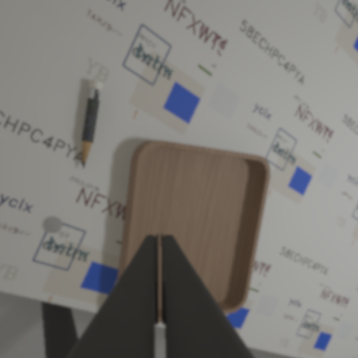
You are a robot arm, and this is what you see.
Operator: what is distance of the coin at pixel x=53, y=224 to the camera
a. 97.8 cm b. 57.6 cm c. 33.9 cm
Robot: c
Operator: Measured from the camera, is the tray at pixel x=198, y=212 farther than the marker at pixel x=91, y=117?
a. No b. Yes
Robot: b
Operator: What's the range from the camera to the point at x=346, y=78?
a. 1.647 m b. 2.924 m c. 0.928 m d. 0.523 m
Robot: d
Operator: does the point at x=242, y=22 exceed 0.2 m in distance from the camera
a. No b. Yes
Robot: b
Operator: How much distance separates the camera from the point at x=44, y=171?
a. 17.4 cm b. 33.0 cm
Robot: b
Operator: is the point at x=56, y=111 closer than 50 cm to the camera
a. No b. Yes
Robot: b
